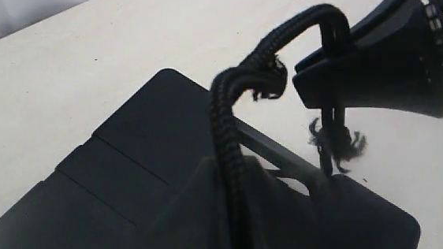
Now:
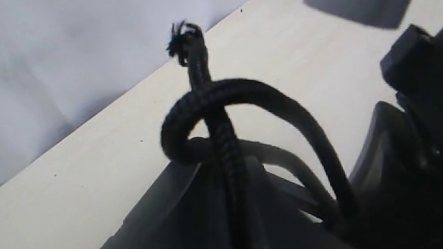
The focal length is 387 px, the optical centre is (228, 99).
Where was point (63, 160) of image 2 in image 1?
[1, 61]
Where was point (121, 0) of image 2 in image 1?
out of view
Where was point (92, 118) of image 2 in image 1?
[37, 24]
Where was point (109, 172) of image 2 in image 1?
[58, 85]
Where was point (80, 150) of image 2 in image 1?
[23, 55]
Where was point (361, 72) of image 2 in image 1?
[313, 44]
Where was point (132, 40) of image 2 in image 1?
out of view
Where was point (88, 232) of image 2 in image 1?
[33, 140]
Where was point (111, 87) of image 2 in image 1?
out of view
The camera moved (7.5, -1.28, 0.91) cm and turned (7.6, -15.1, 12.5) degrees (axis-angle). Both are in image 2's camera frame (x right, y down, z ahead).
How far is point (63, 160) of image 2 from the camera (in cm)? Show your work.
Match in image 1: (1, 61)
Lens distortion: small
With the camera's turn undone = (1, 61) rotated by (-7.6, 15.1, -12.5) degrees = (124, 148)
Parallax in x = 124 - 63 = 61 px
Pixels from centre = 124 - 228 = -104 px
Depth = (focal length * move right - pixels from centre * move ahead) / parallax = (387 * 7.5 - (-104) * 0.91) / 61 = (2902.5 - (-94.64)) / 61 = 2997.14 / 61 = 49.1 cm
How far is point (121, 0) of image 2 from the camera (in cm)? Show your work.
Match in image 1: out of view, so can't triangulate
Depth ≈ 49.5 cm
